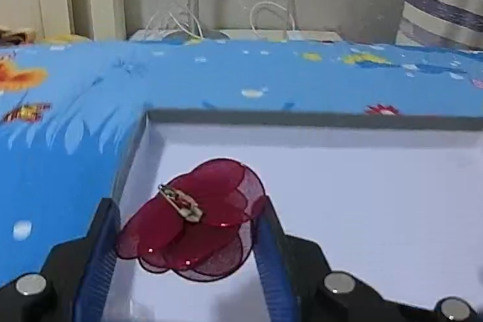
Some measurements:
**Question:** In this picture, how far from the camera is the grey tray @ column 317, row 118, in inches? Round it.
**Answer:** 11 in

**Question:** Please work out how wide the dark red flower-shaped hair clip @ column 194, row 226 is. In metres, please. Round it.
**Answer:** 0.03 m

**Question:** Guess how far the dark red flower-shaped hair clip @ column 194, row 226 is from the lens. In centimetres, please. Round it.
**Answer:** 10 cm

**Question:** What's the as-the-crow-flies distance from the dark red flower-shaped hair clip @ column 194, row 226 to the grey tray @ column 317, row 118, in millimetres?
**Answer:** 205 mm

